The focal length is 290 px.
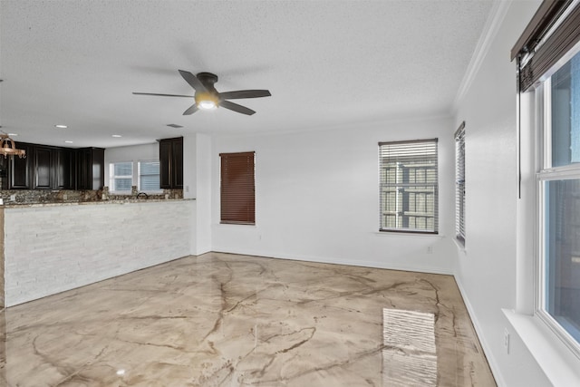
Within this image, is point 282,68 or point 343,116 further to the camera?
point 343,116

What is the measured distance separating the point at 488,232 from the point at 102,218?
16.0ft

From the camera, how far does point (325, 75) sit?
2.94m

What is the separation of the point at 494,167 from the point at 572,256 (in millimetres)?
970

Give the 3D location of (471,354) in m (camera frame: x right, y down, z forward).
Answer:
(1.46, 1.29, 2.36)

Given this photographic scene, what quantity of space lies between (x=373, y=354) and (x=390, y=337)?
0.34 metres

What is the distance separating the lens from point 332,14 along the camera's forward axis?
194cm

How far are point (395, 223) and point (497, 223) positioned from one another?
2910 millimetres

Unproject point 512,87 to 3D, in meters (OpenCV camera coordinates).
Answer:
(1.33, -0.63, 1.76)

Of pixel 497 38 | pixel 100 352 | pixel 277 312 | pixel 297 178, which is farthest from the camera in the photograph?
pixel 297 178

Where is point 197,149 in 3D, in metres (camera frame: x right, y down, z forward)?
(-1.86, -0.87, 5.90)

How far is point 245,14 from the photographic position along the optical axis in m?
1.92

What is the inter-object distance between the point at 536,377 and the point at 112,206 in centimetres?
511

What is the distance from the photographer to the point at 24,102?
373cm

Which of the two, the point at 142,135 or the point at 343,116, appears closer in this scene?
the point at 343,116

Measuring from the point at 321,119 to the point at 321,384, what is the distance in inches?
145

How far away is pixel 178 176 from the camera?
20.2 ft

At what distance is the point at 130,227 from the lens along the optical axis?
4.86 metres

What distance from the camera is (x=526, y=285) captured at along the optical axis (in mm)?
1618

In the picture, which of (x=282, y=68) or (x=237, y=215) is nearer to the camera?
(x=282, y=68)

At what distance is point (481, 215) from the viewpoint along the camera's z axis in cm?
253

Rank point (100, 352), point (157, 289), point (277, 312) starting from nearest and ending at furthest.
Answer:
point (100, 352) < point (277, 312) < point (157, 289)

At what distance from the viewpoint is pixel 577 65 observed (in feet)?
4.06
